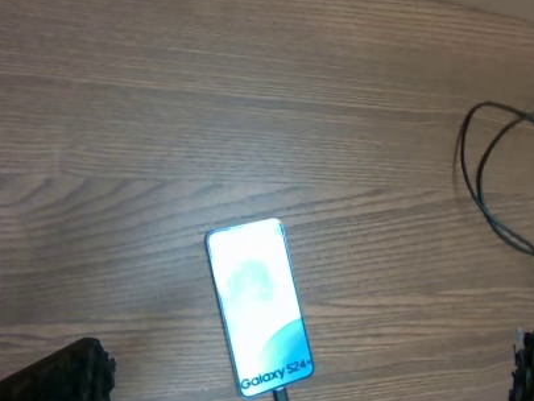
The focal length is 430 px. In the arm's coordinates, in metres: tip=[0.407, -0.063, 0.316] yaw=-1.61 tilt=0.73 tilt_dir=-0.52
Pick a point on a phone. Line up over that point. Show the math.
Phone: at (245, 247)
Going straight down, the gripper lands at: (176, 302)
Offset right in the picture ≈ 0.059 m
Offset up in the picture ≈ 0.052 m
Picture right, in the arm's axes = (cos(yaw), sin(yaw)) = (cos(-1.61), sin(-1.61)) = (-0.039, -0.999)
Picture up, in the arm's axes = (-sin(yaw), cos(yaw)) = (0.999, -0.039)
Move = offset right × picture right + offset up × picture up = 0.059 × (-0.039, -0.999) + 0.052 × (0.999, -0.039) = (0.050, -0.061) m
New position = tip + move = (0.407, -0.063) + (0.050, -0.061) = (0.457, -0.124) m
Length of the move = √(0.050² + (-0.061)²) = 0.079 m
Lined up already (within 0.02 m)? 0.079 ≥ 0.02, so no
